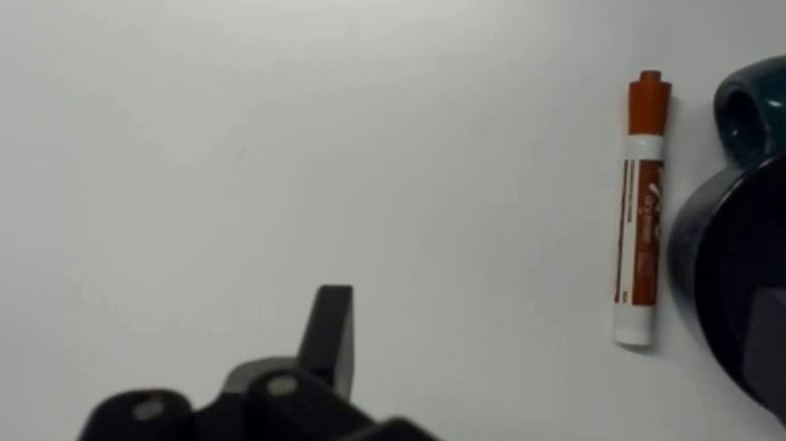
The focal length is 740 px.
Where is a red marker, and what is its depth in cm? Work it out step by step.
Pixel: (641, 228)
Endpoints: (632, 348), (651, 70)
Size in pixels = sqrt((651 - 632)^2 + (348 - 70)^2) = 279 px
Real size: about 12.4 cm
Distance = focal length * real size / size in pixels = 740 * 12.4 / 279 = 32.9 cm
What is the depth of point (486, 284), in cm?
34.9
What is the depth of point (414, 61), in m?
0.35
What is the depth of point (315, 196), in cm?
36.2
